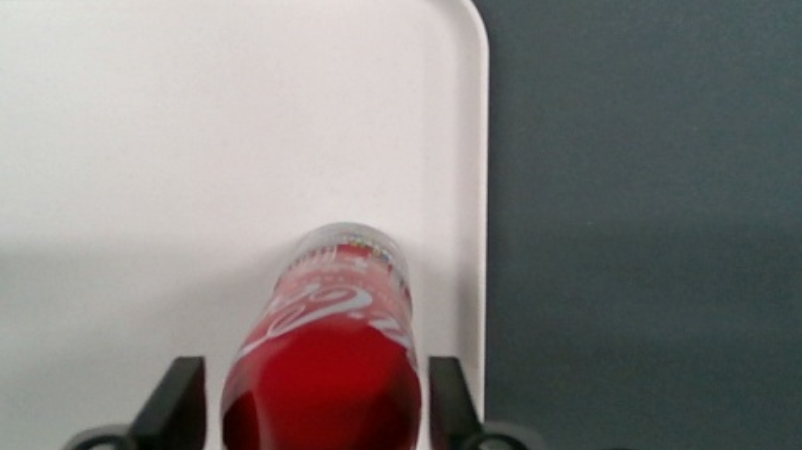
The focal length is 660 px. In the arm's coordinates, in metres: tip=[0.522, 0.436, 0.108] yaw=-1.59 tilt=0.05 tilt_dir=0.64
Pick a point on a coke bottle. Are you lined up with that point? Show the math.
Coke bottle: pixel (316, 391)
Going straight down, the gripper lands at: (308, 388)
Gap right in the image ≈ 0.003 m
Gap up in the image ≈ 0.002 m
Image right, in the arm's axes = (cos(yaw), sin(yaw)) = (cos(-1.59), sin(-1.59)) = (-0.019, -1.000)
Image up, in the arm's axes = (-sin(yaw), cos(yaw)) = (1.000, -0.019)
Move = gap right · image right + gap up · image up = 0.003 · (-0.019, -1.000) + 0.002 · (1.000, -0.019) = (0.002, -0.003) m
Goal = tip + move = (0.522, 0.436) + (0.002, -0.003) = (0.524, 0.433) m
Distance to move = √(0.002² + (-0.003)²) = 0.004 m
Lined up (within 0.02 m)? 0.004 < 0.02, so yes
